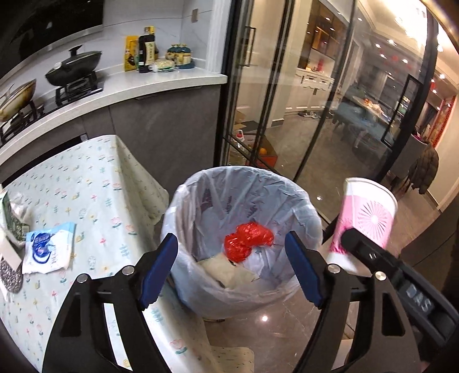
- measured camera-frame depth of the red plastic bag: 405 mm
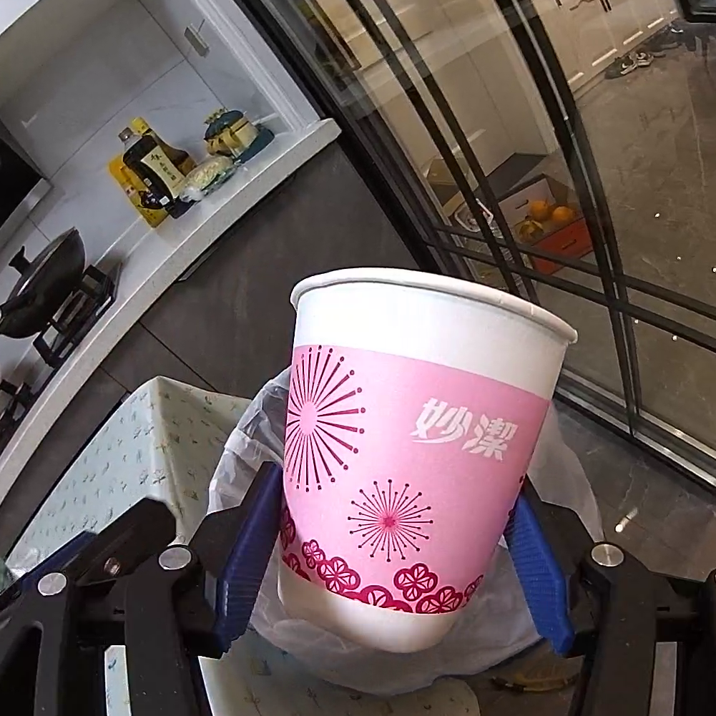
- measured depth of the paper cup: 91 mm
